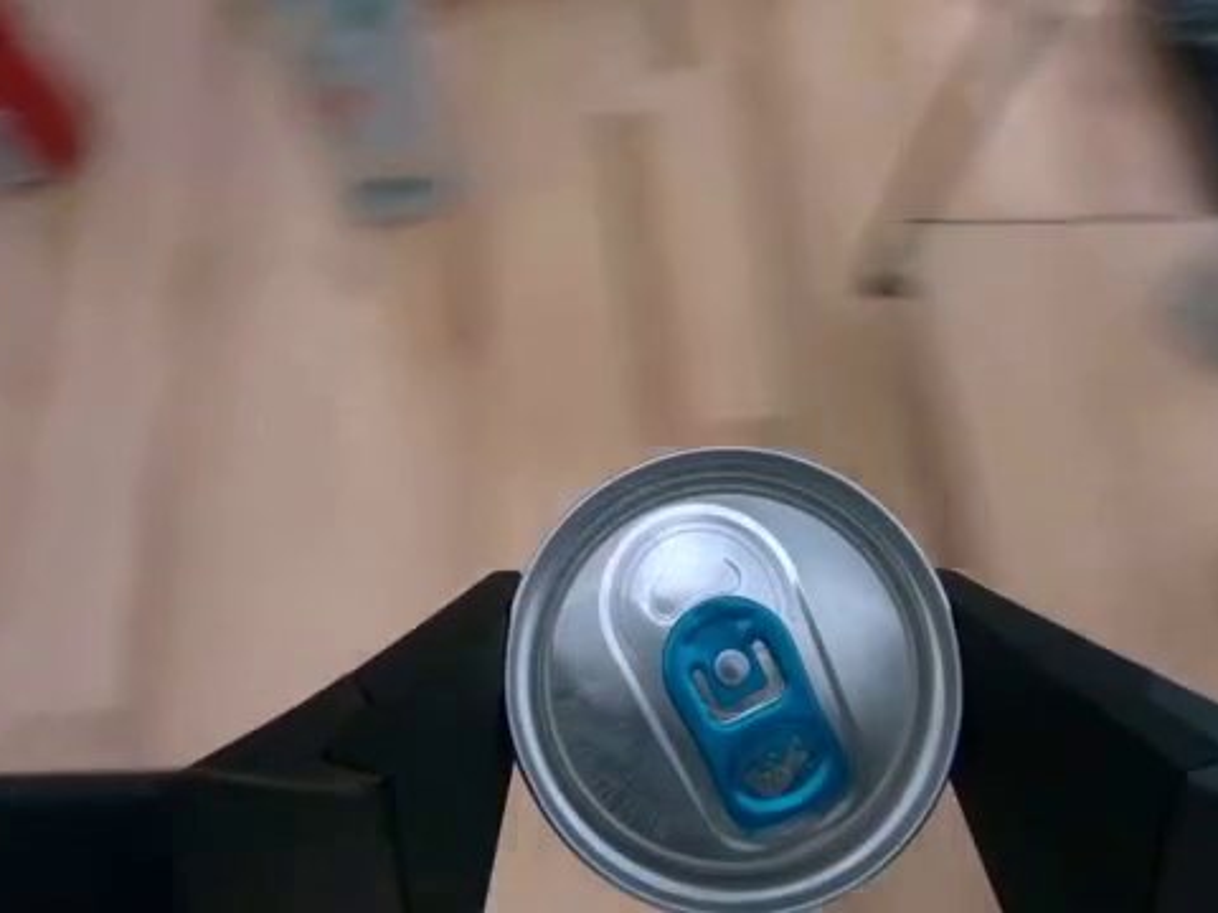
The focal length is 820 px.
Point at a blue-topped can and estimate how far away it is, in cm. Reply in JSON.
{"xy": [737, 650], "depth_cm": 9.2}
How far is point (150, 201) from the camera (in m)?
0.380
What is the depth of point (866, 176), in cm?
42.1
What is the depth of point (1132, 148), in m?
0.444
